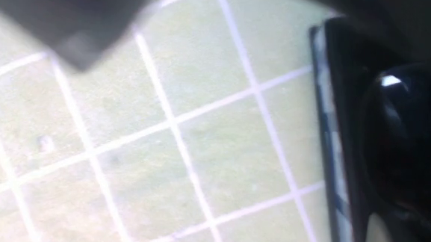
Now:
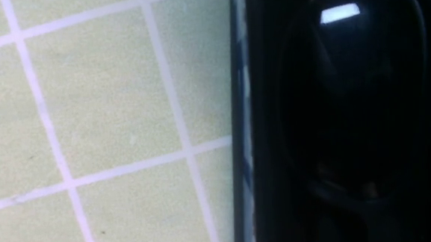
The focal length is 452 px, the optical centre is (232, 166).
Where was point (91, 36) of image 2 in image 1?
[221, 117]
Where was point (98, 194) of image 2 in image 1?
[232, 229]
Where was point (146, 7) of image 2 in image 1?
[258, 93]
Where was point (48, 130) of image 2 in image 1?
[195, 185]
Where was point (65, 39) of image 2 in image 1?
[204, 121]
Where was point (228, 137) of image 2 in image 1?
[322, 181]
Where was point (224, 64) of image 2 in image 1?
[317, 127]
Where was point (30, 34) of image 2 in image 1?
[181, 121]
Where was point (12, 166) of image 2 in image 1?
[172, 213]
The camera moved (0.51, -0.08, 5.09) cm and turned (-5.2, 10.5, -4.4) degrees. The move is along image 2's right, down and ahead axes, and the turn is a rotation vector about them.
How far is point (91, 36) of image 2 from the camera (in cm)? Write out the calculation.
Same point in image 1: (221, 117)
Lens distortion: small
Corrected for the turn = (221, 117) rotated by (5.2, -10.5, 4.4) degrees = (142, 69)
Shift in x = 142 - 91 = 51 px
Pixels from centre = 142 - 232 = -90 px
Depth = (focal length * move right - pixels from centre * move ahead) / shift = (452 * 0.51 - (-90) * 5.09) / 51 = (230.52 - (-458.1)) / 51 = 688.62 / 51 = 13.5 cm
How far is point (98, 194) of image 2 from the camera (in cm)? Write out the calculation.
Same point in image 1: (232, 229)
Lens distortion: small
Corrected for the turn = (232, 229) rotated by (5.2, -10.5, 4.4) degrees = (145, 185)
Shift in x = 145 - 98 = 47 px
Pixels from centre = 145 - 232 = -87 px
Depth = (focal length * move right - pixels from centre * move ahead) / shift = (452 * 0.51 - (-87) * 5.09) / 47 = (230.52 - (-442.83)) / 47 = 673.35 / 47 = 14.3 cm
